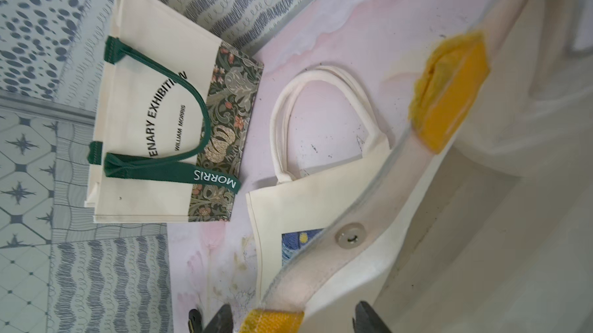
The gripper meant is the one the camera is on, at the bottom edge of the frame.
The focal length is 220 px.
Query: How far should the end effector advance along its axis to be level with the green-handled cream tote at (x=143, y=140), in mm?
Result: roughly 315 millimeters
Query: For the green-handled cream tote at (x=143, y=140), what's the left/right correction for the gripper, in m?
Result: left 0.261 meters
